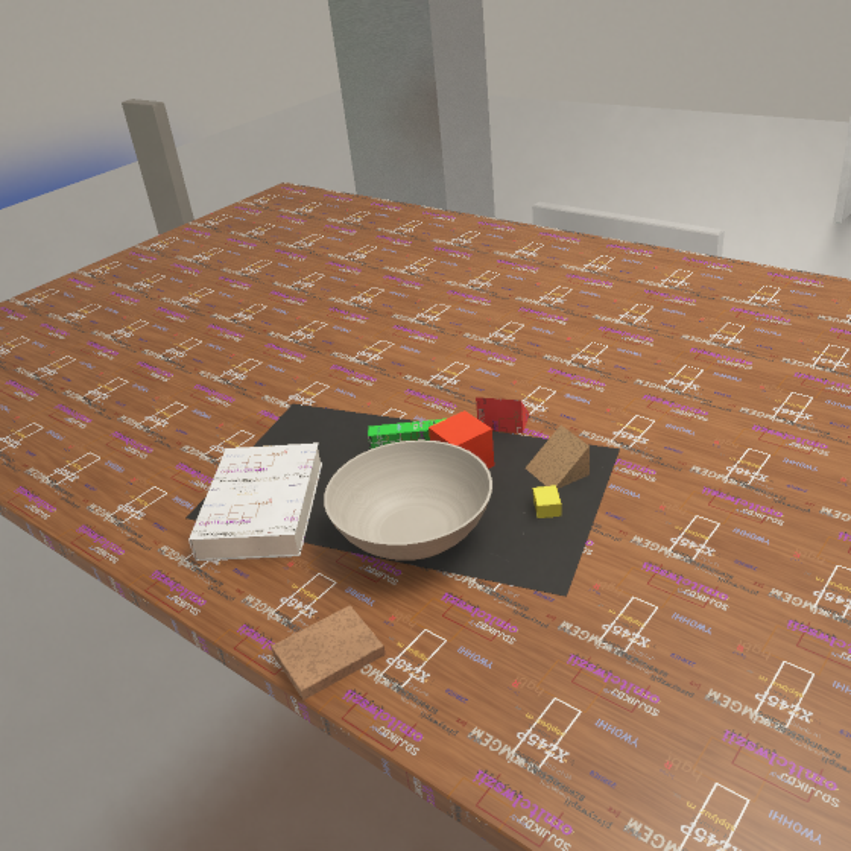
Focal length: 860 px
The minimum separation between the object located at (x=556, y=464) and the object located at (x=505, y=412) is 7 centimeters.
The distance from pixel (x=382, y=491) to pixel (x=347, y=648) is 24 centimeters.
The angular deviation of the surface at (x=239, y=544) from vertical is 1 degree.
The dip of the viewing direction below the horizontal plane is 33 degrees.
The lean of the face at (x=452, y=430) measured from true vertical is 90 degrees.
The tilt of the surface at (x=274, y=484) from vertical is 90 degrees.
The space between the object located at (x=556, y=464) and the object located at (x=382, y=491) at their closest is 9 centimeters.
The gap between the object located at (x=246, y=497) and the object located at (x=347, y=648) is 12 centimeters.
